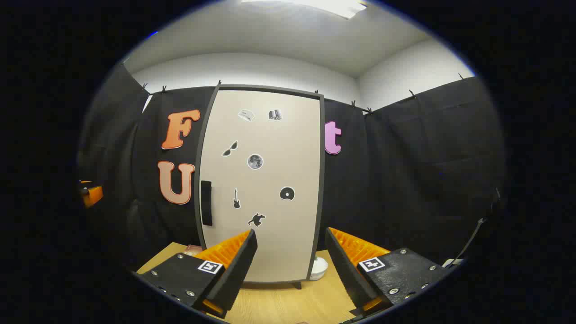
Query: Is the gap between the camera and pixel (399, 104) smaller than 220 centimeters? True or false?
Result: true
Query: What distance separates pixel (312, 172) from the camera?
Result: 47.5 centimeters or so.
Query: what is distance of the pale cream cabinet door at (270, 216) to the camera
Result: Depth: 42.5 centimeters.
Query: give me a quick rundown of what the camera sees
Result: A gripper with orange-lined fingers faces a pale door covered in black and white stickers, with black curtains and big colored letters on either side.
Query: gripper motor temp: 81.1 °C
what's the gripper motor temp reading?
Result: 81.1 °C
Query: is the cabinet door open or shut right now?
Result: The cabinet door is shut.
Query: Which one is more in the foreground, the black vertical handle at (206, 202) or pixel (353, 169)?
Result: The black vertical handle at (206, 202) is in front.
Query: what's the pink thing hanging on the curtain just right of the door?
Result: It's a pink letter t.
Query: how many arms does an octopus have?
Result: Eight arms
